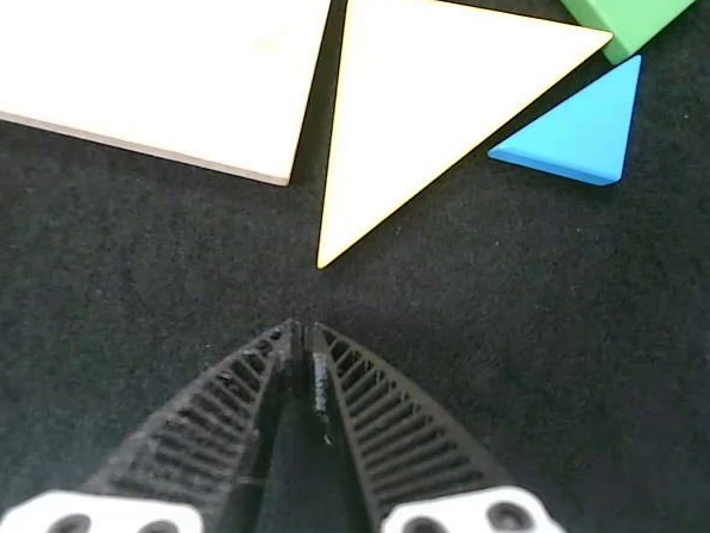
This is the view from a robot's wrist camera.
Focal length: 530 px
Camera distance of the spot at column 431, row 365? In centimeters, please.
13.8 centimeters.
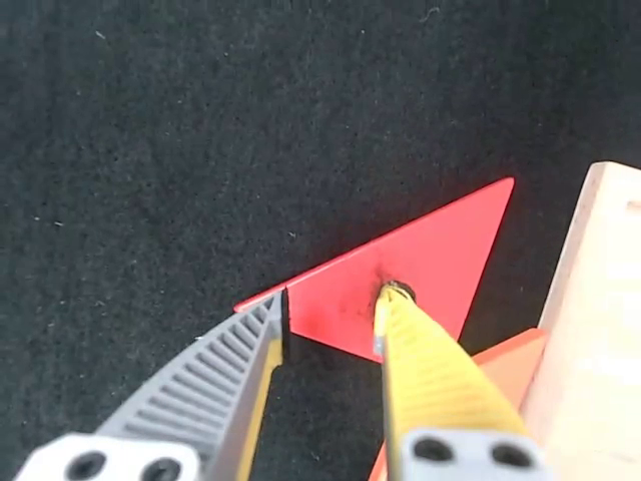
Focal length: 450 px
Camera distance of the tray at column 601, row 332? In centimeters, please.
15.3 centimeters.
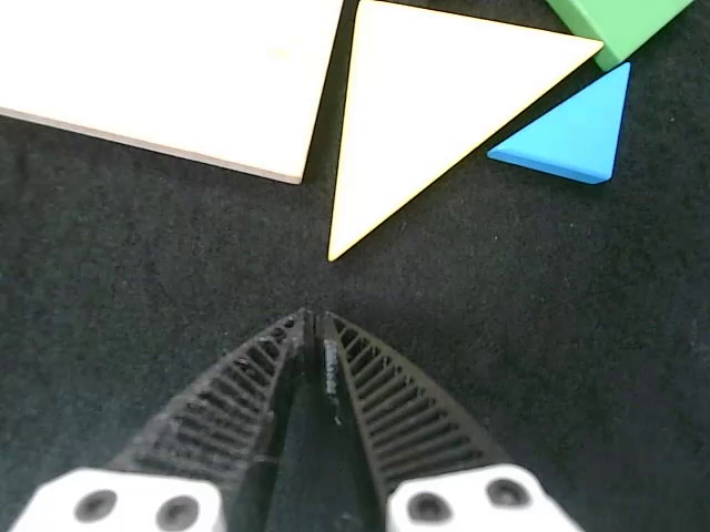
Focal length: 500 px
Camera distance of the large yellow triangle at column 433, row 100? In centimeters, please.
13.5 centimeters.
